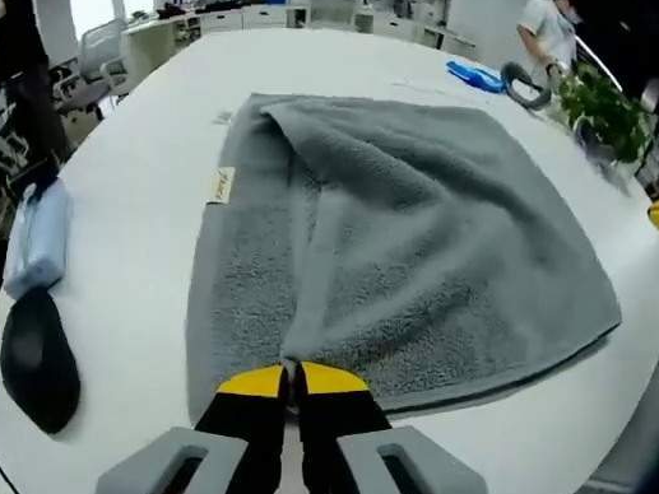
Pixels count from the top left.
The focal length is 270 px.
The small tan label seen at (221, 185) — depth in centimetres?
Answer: 19.7
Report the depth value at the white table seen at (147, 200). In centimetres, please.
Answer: 18.1
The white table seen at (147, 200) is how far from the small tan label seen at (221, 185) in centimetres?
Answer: 6.5
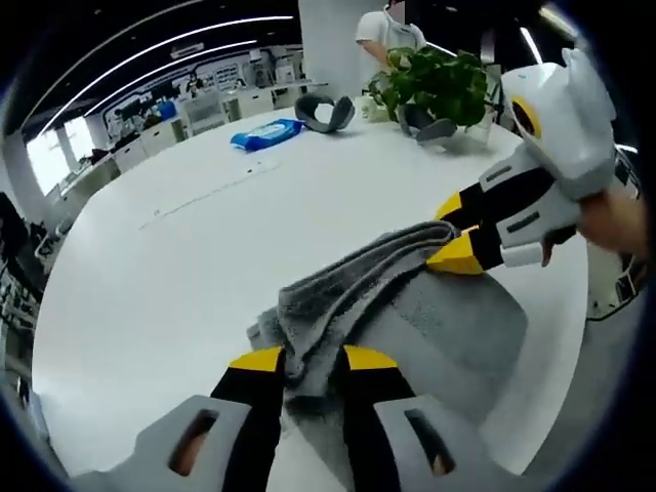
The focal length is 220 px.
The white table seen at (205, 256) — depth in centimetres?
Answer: 23.7
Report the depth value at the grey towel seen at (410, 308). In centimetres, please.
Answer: 13.1
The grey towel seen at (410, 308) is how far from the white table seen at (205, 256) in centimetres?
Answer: 22.6
